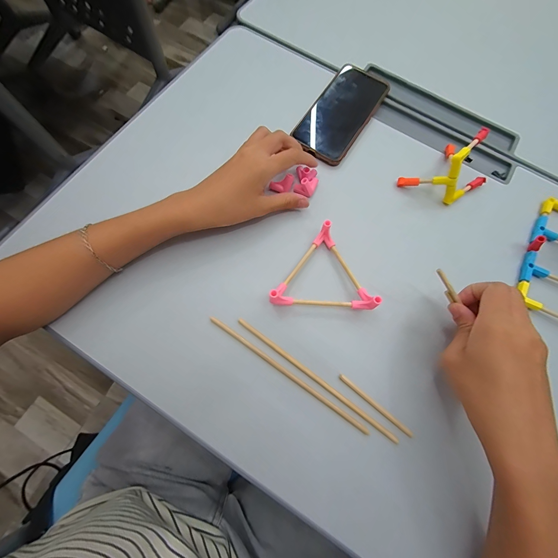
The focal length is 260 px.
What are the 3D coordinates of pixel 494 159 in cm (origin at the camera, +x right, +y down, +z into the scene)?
(29.9, -16.7, 35.6)

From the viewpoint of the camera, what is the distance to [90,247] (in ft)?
0.775

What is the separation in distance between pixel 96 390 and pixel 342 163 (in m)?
0.956

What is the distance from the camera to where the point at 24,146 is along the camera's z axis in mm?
928

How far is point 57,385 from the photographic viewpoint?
0.787 m

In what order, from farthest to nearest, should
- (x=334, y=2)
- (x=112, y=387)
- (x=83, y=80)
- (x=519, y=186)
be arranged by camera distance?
1. (x=83, y=80)
2. (x=112, y=387)
3. (x=334, y=2)
4. (x=519, y=186)

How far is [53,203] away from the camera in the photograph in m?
0.307

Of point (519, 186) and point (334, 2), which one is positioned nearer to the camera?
point (519, 186)

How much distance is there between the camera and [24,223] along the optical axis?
0.966 ft

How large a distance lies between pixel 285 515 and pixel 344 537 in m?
0.141

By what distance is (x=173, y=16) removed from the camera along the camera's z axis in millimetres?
1421

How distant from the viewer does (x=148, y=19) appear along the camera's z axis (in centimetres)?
85.1

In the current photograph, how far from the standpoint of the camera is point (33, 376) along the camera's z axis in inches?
32.07

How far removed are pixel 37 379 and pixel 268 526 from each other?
0.878 metres

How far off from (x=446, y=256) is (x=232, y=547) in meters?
0.447

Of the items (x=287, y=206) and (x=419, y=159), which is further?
(x=419, y=159)

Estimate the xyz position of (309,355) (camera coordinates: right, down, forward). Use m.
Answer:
(0.032, 0.080, 0.266)

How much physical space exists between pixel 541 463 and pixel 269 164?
0.321 metres

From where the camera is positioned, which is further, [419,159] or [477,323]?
[419,159]

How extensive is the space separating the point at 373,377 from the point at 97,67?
189.3 centimetres

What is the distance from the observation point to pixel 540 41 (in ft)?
1.386

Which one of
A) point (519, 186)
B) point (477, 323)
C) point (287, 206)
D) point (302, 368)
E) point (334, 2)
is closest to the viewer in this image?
point (477, 323)

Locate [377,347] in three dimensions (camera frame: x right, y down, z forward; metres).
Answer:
(0.105, 0.073, 0.272)
